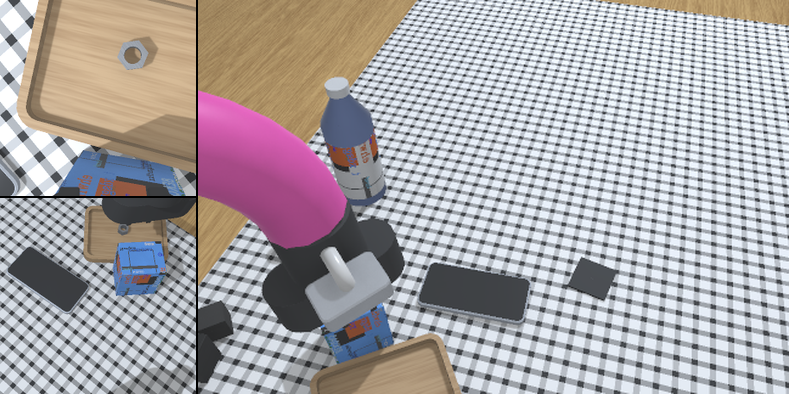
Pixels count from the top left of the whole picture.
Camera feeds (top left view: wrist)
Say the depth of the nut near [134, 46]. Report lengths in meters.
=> Roughly 0.197 m.
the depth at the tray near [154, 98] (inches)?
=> Approximately 8.2 in.
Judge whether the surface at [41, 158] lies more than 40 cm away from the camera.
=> no
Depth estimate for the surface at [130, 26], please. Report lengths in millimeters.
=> The depth is 206 mm.
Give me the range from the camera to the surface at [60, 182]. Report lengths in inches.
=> It's roughly 8.9 in from the lens.
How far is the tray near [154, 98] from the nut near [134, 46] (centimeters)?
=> approx 4.1 cm
